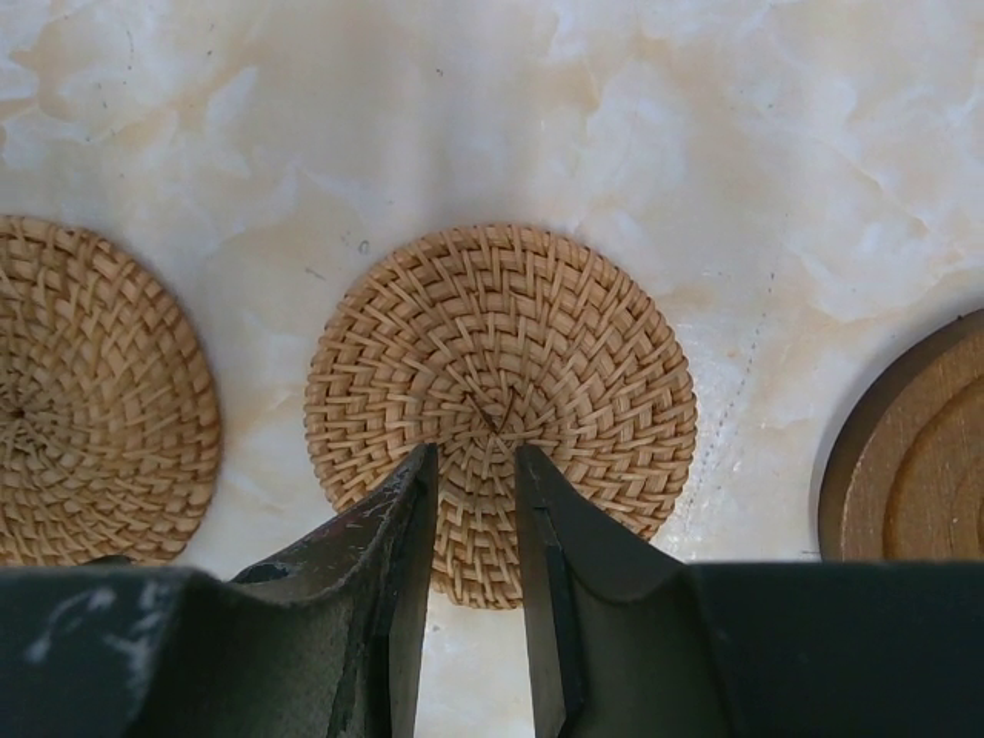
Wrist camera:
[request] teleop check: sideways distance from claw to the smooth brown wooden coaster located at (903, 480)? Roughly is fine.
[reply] right 10 centimetres
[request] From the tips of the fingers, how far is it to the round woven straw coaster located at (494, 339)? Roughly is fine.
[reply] around 3 centimetres
